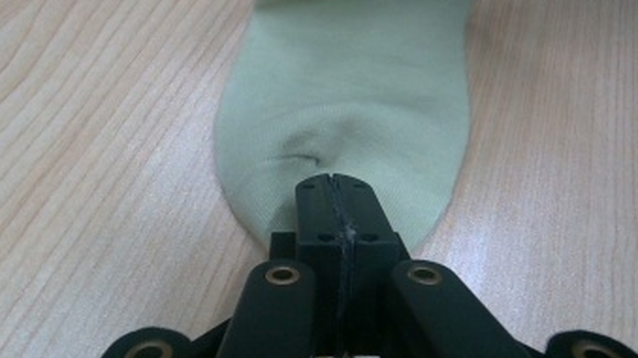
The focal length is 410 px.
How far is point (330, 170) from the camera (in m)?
0.106
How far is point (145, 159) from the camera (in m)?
0.123
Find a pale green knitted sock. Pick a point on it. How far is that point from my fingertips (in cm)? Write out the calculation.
Where the fingertips would meet: at (326, 225), depth ≈ 11.4 cm
Pale green knitted sock: at (345, 98), depth ≈ 11.9 cm
Ahead = object depth - fingertip depth = 11.9 - 11.4 = 0.5 cm
Right of the fingertips ≈ 0.6 cm
Down from the fingertips ≈ -3.6 cm
Straight-line distance = √(ahead² + right² + down²) = √(0.5² + 0.6² + (-3.6)²) = 3.7 cm
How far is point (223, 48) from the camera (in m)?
0.146
